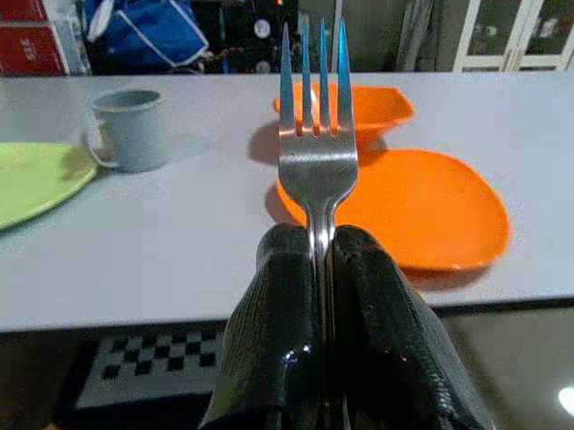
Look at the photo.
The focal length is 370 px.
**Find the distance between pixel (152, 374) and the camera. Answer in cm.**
Around 70.1cm

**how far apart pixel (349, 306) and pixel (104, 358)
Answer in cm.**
Around 81.2cm

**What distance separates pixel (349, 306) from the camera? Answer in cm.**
Around 6.9cm

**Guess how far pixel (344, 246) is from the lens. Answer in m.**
Around 0.082m

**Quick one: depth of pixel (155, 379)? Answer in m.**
Around 0.694m

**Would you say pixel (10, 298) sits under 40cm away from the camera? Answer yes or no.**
Yes

